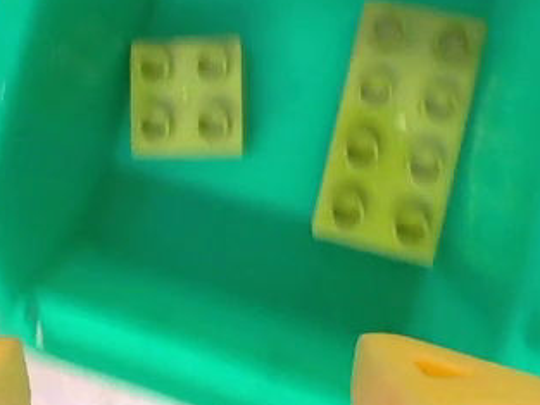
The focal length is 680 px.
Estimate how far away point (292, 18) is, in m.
0.203
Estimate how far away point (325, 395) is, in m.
0.156
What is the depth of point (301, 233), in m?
0.200
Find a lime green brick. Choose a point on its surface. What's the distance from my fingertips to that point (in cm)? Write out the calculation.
Where the fingertips would meet: pixel (187, 371), depth ≈ 9.3 cm
Lime green brick: pixel (397, 138), depth ≈ 17.5 cm
Forward = object depth - fingertip depth = 17.5 - 9.3 = 8.2 cm
Right of the fingertips ≈ 5.6 cm
Down from the fingertips ≈ -2.9 cm
Distance = sqrt(forward^2 + right^2 + down^2) = sqrt(8.2^2 + 5.6^2 + (-2.9)^2) = 10.3 cm
